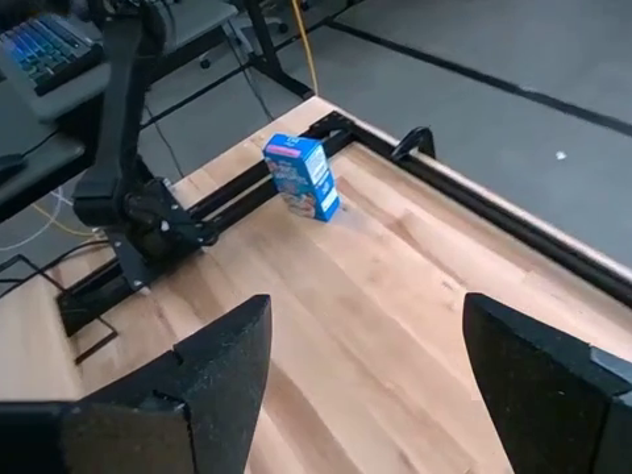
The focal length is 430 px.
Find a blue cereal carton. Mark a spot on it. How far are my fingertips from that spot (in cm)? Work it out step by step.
Where the fingertips would meet: at (373, 311), depth ≈ 10.9 cm
Blue cereal carton: at (295, 158), depth ≈ 56.0 cm
Forward = object depth − fingertip depth = 56.0 − 10.9 = 45.1 cm
Right of the fingertips ≈ -5.8 cm
Down from the fingertips ≈ -12.3 cm
Total distance = √(forward² + right² + down²) = √(45.1² + (-5.8)² + (-12.3)²) = 47.1 cm
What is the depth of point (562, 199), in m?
1.674
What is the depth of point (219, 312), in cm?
58.2
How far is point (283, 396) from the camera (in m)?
0.482
